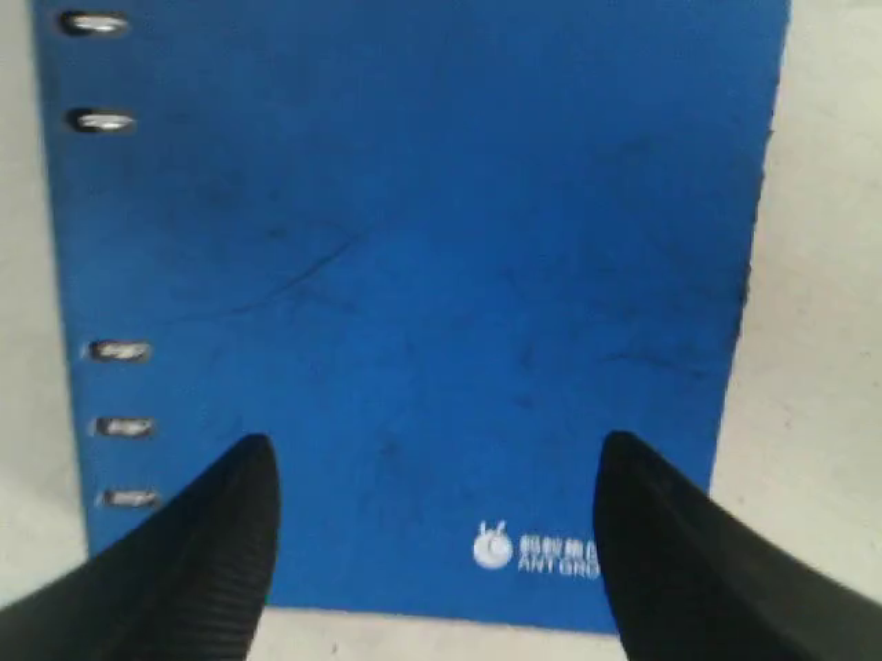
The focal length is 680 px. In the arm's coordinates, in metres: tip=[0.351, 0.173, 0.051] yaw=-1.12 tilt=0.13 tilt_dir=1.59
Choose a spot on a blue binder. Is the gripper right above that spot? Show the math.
Blue binder: pixel (421, 241)
Where the gripper would land: (459, 365)
Gap right in the image ≈ -0.010 m
Gap up in the image ≈ 0.032 m
Image right, in the arm's axes = (cos(yaw), sin(yaw)) = (cos(-1.12), sin(-1.12)) = (0.436, -0.900)
Image up, in the arm's axes = (-sin(yaw), cos(yaw)) = (0.900, 0.436)
Move = gap right * image right + gap up * image up = -0.010 * (0.436, -0.900) + 0.032 * (0.900, 0.436) = (0.024, 0.023) m
New position = tip + move = (0.351, 0.173) + (0.024, 0.023) = (0.375, 0.196) m
Distance to move = sqrt(0.024^2 + 0.023^2) = 0.033 m
Lined up (within 0.02 m)? 0.033 >= 0.02, so no
